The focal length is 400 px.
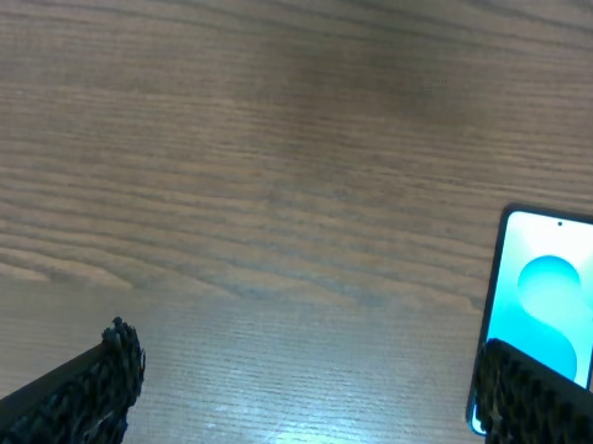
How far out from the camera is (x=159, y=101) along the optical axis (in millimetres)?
292

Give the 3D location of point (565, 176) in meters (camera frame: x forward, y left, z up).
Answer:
(0.278, -0.191, 0.032)

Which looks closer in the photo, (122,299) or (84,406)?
(84,406)

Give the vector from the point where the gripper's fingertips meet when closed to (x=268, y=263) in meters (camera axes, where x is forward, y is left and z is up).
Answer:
(0.190, 0.021, 0.005)

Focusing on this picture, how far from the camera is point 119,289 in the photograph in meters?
0.288

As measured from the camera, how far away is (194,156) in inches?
11.41

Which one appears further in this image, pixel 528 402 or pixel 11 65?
pixel 11 65

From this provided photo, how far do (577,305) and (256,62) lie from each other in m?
0.282

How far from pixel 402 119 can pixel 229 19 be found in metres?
0.145

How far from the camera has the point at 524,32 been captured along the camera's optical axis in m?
0.284

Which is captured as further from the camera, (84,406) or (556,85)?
(556,85)

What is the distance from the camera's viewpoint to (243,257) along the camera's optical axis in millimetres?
286

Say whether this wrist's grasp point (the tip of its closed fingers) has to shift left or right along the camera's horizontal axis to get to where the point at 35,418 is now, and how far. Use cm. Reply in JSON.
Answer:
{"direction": "left", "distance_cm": 4.4}

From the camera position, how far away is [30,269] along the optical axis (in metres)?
0.291

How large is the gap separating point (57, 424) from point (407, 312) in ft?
0.794

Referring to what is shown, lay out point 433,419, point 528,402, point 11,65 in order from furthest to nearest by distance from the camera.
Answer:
1. point 11,65
2. point 433,419
3. point 528,402

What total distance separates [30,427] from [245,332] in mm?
225

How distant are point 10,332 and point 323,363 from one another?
0.224 meters

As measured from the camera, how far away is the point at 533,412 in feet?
0.240

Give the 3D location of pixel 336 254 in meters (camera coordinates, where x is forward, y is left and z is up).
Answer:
(0.283, -0.028, -0.023)

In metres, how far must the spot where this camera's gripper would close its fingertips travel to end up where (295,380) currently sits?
0.201

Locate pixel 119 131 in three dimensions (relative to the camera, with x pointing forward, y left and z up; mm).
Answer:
(293, 128, 66)

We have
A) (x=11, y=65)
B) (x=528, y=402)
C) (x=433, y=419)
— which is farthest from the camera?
(x=11, y=65)

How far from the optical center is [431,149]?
283 millimetres

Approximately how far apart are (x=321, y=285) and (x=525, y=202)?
0.156m

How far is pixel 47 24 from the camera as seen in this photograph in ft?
0.978

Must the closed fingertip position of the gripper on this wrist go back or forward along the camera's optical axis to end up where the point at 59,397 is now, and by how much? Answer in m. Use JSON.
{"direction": "back", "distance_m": 0.024}
